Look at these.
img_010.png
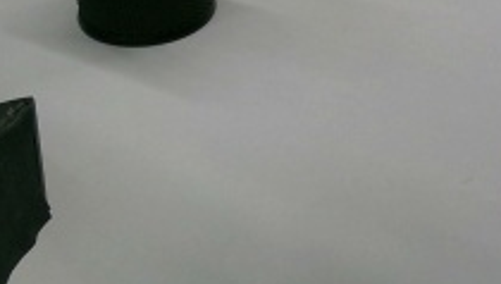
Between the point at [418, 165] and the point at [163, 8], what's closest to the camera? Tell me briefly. The nearer one is the point at [418, 165].
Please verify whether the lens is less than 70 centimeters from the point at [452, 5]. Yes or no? yes
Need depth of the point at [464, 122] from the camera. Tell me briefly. 23.2 centimeters from the camera.
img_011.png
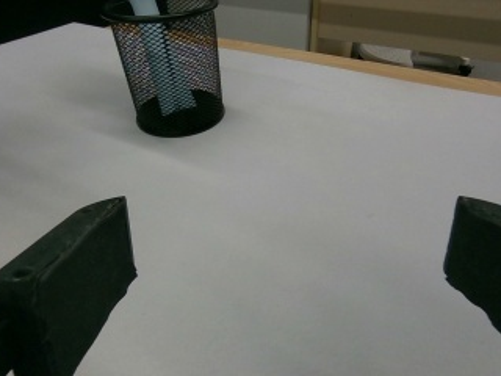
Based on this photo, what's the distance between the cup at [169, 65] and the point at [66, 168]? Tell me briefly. Looks like 11.4 centimeters.
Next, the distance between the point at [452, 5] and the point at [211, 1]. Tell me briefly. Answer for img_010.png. It comes to 14.2 centimeters.
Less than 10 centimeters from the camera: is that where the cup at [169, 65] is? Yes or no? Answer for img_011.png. no
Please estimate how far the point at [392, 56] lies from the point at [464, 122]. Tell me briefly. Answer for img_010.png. About 5.5 centimeters, straight-line.
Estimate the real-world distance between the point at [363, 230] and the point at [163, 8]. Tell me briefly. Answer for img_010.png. Best guess: 15.4 centimeters.
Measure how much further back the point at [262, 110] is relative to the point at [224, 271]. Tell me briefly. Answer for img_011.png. 14.1 centimeters, approximately.
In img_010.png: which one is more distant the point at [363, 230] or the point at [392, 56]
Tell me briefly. The point at [392, 56], it's more distant.
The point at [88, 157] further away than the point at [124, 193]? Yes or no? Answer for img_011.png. yes
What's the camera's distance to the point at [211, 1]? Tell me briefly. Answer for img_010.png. 29.3 centimeters, roughly.
